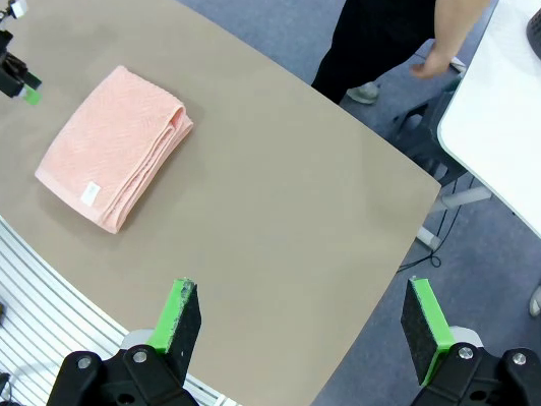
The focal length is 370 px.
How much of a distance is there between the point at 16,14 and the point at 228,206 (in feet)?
1.68

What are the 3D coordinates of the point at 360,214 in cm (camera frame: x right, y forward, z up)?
(17.6, 70.4, -2.2)

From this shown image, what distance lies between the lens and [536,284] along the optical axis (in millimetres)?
1711

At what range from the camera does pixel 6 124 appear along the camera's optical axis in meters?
0.64

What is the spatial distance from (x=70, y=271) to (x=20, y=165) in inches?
9.68

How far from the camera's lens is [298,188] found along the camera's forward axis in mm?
696

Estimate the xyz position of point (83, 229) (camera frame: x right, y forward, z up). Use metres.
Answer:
(-0.355, 0.636, -0.052)

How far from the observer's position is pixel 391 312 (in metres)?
1.60

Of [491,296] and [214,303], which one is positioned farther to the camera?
[491,296]

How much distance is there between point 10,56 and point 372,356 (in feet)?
5.64

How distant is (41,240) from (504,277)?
6.741ft

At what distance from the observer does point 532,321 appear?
167.6 centimetres

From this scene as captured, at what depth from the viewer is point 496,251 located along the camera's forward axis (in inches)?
67.19

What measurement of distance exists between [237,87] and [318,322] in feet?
1.59

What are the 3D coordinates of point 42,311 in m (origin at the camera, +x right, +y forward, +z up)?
(-0.544, 0.730, -0.260)

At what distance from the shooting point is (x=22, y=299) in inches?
28.59

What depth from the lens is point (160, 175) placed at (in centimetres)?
66.8

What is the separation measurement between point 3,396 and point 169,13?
1.04m

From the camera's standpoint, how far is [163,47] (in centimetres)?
70.5

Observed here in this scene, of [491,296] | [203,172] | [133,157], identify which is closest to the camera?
[133,157]

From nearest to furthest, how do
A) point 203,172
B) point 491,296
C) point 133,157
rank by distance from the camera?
point 133,157 → point 203,172 → point 491,296

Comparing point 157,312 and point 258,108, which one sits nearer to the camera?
point 157,312

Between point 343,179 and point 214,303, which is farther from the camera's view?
point 343,179
